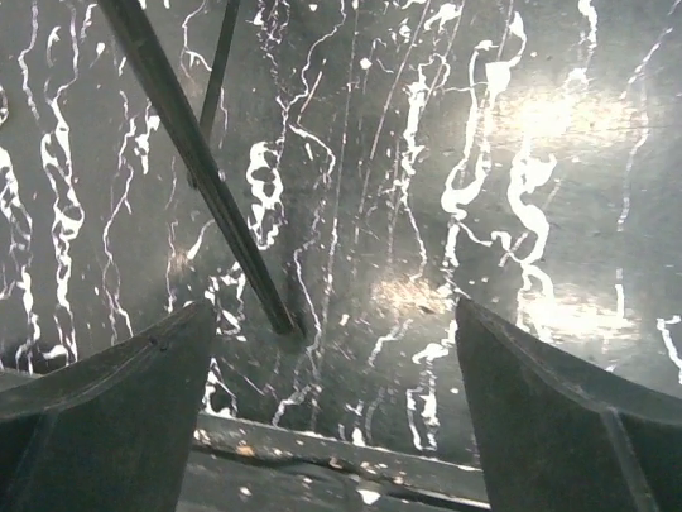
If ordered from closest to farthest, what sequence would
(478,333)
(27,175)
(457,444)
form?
(478,333) < (457,444) < (27,175)

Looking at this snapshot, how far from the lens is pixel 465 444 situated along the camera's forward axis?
33.5 cm

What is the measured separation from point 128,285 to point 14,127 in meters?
0.15

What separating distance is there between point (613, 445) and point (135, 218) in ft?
1.15

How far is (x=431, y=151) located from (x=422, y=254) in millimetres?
65

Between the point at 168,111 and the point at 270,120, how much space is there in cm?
14.2

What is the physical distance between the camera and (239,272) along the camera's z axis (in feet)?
1.14

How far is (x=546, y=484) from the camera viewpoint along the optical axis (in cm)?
8.6

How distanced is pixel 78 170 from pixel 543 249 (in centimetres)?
32.8

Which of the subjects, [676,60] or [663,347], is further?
[663,347]

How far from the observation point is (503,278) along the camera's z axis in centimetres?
31.1

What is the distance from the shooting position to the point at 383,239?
1.059ft

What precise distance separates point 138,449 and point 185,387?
0.03 meters

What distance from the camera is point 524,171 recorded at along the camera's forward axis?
0.976ft

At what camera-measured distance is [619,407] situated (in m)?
0.07

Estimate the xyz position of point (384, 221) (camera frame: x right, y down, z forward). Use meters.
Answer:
(0.028, -0.022, 0.321)

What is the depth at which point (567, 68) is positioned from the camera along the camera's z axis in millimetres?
283

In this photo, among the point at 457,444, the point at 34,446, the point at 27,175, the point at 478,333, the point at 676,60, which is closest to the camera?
the point at 34,446

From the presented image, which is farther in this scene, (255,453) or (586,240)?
(255,453)

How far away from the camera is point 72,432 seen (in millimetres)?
72

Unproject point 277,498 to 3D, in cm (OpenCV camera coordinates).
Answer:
(-4.8, 18.3, 37.5)

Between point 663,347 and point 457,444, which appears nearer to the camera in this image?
point 663,347

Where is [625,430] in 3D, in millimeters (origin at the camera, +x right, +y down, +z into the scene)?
(36, 22, 62)
